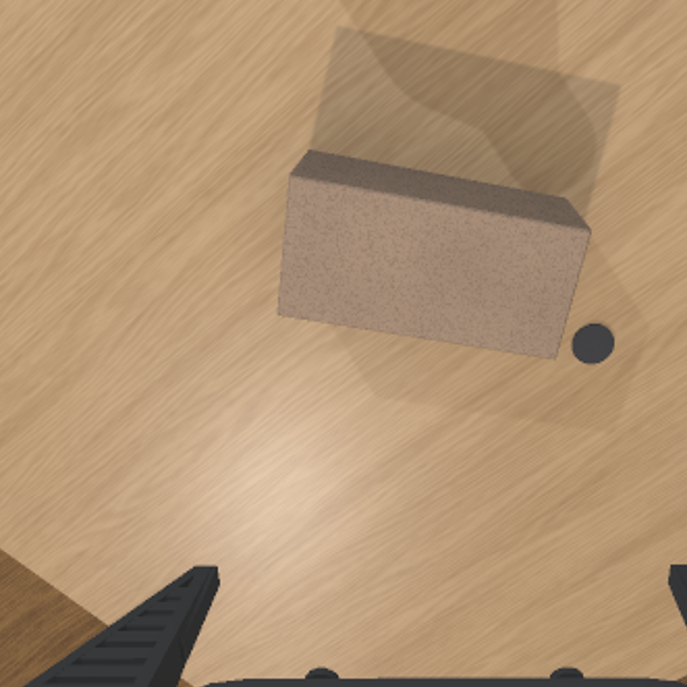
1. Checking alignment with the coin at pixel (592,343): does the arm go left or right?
right
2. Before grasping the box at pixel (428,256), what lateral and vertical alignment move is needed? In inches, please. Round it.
0 in to the left, then 1 in up
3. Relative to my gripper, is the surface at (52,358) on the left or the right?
left
